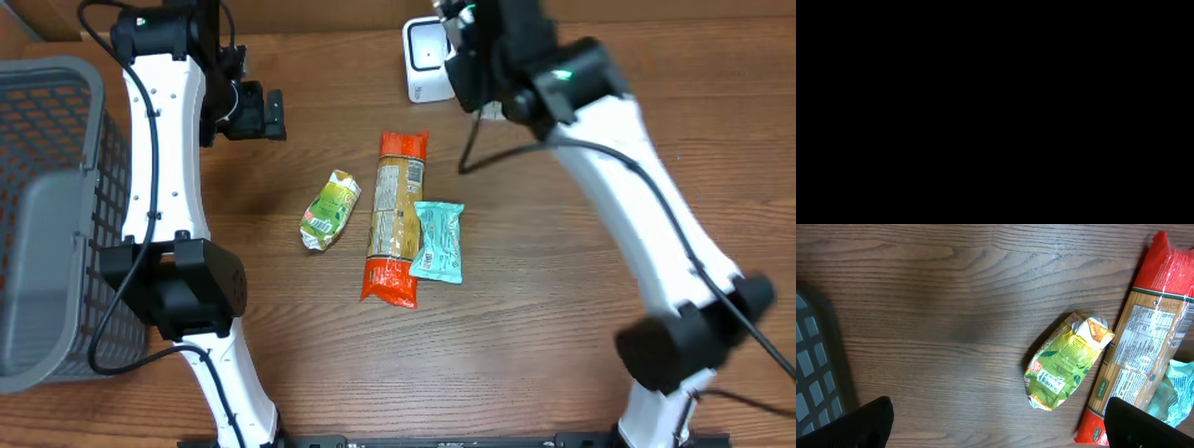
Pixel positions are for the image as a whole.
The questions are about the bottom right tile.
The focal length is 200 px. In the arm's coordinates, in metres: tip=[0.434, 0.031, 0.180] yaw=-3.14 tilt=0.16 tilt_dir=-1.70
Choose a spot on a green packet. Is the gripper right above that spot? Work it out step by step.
Green packet: pixel (1068, 361)
Where the gripper would land: (992, 319)
Error right in the image ≈ 0.092 m
Error up in the image ≈ -0.040 m
Image right, in the arm's axes = (cos(yaw), sin(yaw)) = (cos(-3.14), sin(-3.14)) = (-1.000, -0.002)
Image up, in the arm's axes = (-sin(yaw), cos(yaw)) = (0.002, -1.000)
Move = error right × image right + error up × image up = 0.092 × (-1.000, -0.002) + (-0.040) × (0.002, -1.000) = (-0.092, 0.040) m
Target = tip + move = (0.434, 0.031) + (-0.092, 0.040) = (0.342, 0.071) m
Length of the move = √((-0.092)² + 0.040²) = 0.100 m
Lined up (within 0.02 m)? 0.100 ≥ 0.02, so no
